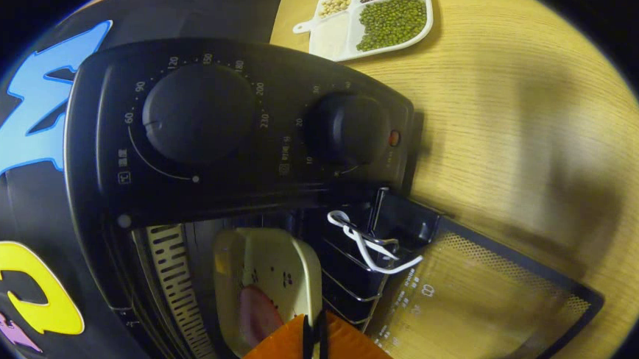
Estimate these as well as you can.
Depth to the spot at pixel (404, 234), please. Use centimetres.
About 11.7 centimetres

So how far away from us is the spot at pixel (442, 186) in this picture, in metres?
About 0.141 metres

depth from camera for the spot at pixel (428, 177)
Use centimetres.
About 15.0 centimetres

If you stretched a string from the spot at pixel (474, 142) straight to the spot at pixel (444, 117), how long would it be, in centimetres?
About 2.8 centimetres

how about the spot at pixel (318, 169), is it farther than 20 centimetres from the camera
Nope

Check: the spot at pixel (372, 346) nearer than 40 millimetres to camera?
Nope

